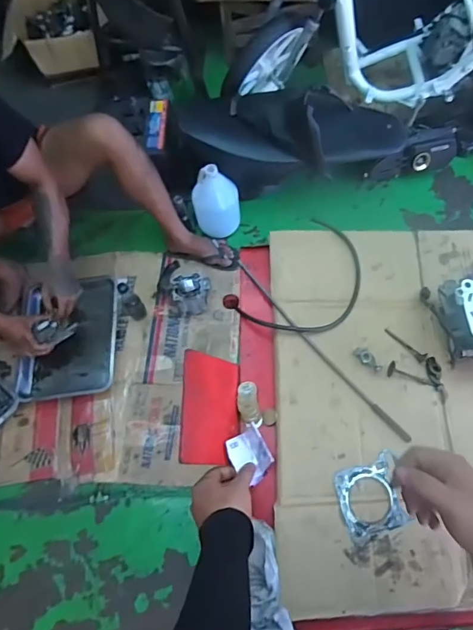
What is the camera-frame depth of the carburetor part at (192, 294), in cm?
143.3
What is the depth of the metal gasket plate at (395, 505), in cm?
62.8
